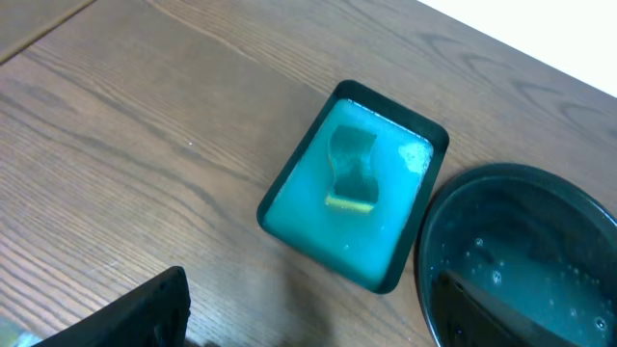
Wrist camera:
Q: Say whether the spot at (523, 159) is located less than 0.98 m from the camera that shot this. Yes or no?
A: yes
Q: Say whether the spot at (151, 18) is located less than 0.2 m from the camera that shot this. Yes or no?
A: no
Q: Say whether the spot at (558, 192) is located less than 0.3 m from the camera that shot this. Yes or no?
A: no
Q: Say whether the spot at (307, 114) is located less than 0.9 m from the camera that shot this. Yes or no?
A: yes
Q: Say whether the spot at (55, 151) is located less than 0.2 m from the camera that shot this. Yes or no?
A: no
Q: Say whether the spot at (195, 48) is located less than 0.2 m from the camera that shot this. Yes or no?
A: no
